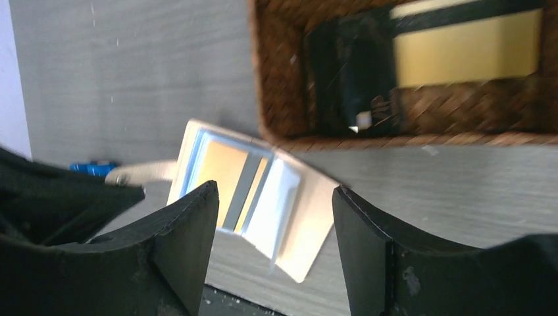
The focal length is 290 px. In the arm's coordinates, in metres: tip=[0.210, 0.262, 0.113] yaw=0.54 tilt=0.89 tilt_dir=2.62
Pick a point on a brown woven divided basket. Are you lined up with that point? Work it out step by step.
Brown woven divided basket: pixel (452, 111)
Where the gripper would land if it went straight down: (340, 166)
Offset right in the image: about 0.078 m
Offset up in the image: about 0.044 m
Image right, in the arm's axes = (cos(yaw), sin(yaw)) = (cos(0.54), sin(0.54)) = (0.858, 0.514)
Image up, in the arm's axes = (-sin(yaw), cos(yaw)) = (-0.514, 0.858)
Move = offset right * image right + offset up * image up = 0.078 * (0.858, 0.514) + 0.044 * (-0.514, 0.858) = (0.044, 0.078) m
Target = tip + move = (0.210, 0.262) + (0.044, 0.078) = (0.254, 0.340) m
Distance to move = sqrt(0.044^2 + 0.078^2) = 0.090 m
Lined up (within 0.02 m)? 0.090 >= 0.02, so no
